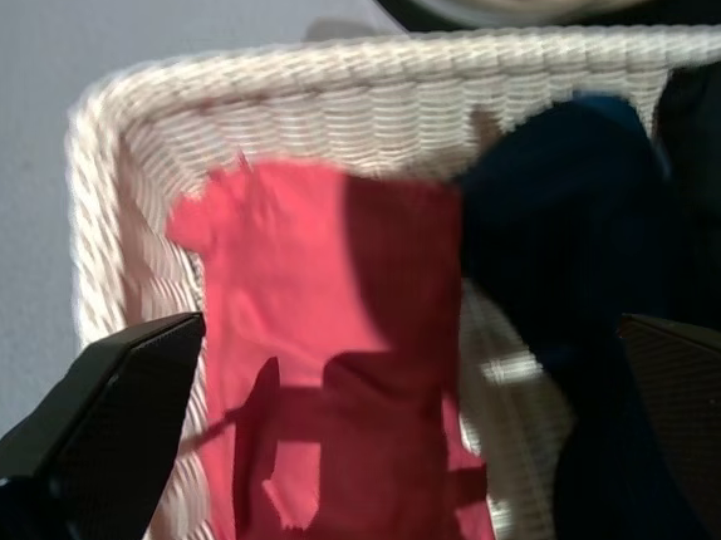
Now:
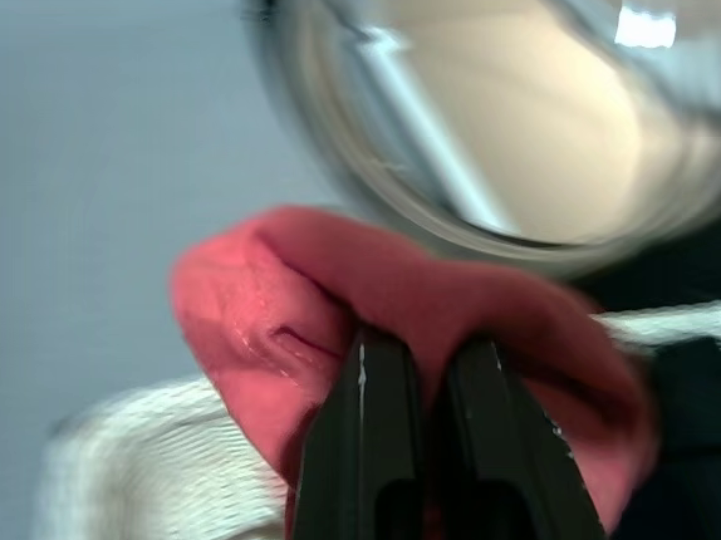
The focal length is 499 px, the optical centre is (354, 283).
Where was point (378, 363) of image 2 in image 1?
on the gripper
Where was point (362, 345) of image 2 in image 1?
on the gripper
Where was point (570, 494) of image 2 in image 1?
on the gripper
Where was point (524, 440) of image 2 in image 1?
on the gripper
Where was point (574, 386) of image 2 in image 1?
on the gripper
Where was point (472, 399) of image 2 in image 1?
on the gripper
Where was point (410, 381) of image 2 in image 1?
on the gripper
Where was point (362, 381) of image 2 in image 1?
on the gripper
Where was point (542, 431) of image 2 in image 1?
on the gripper
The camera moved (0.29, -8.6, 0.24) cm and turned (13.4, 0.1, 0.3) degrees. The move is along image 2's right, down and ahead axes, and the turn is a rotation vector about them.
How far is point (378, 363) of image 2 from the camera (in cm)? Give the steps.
Match in image 1: it moves with the camera, so can't triangulate
Estimated depth ≈ 8.6 cm
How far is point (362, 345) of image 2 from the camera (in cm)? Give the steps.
Match in image 1: it moves with the camera, so can't triangulate
Estimated depth ≈ 9.2 cm
